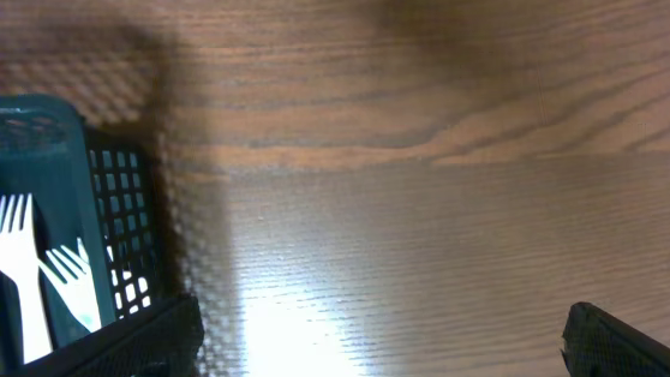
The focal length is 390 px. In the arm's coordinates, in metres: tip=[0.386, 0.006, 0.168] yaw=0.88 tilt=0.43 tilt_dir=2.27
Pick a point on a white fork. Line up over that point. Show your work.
White fork: at (18, 263)
Spot straight below the gripper: (359, 233)
Error right in the picture ≈ -0.217 m
Error up in the picture ≈ -0.018 m
Picture right, in the arm's axes = (cos(yaw), sin(yaw)) = (cos(0.88), sin(0.88)) = (0.637, 0.771)
Picture up, in the arm's axes = (-sin(yaw), cos(yaw)) = (-0.771, 0.637)
Move = error right × picture right + error up × picture up = -0.217 × (0.637, 0.771) + (-0.018) × (-0.771, 0.637) = (-0.124, -0.179) m
Target = tip + move = (0.386, 0.006) + (-0.124, -0.179) = (0.262, -0.173) m
Length of the move = √((-0.124)² + (-0.179)²) = 0.218 m
Already lined up (within 0.02 m)? 0.218 ≥ 0.02, so no
